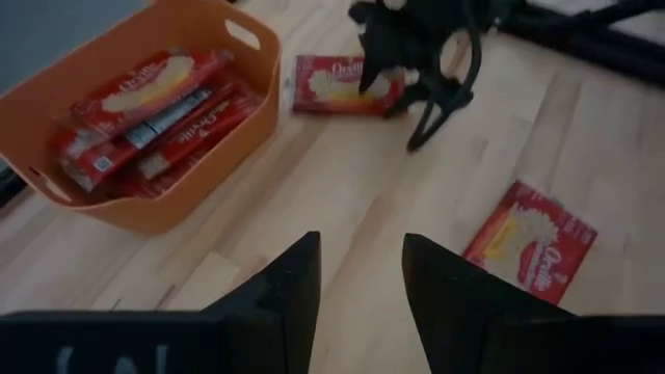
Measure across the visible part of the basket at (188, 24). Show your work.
Actual span ~ 20.6 cm
Edges: (101, 37), (203, 199)
Span in the image = sqrt((203 - 101)**2 + (199 - 37)**2) = 191 px
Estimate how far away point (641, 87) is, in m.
0.517
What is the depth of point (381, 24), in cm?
37.3
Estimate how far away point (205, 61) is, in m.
0.386
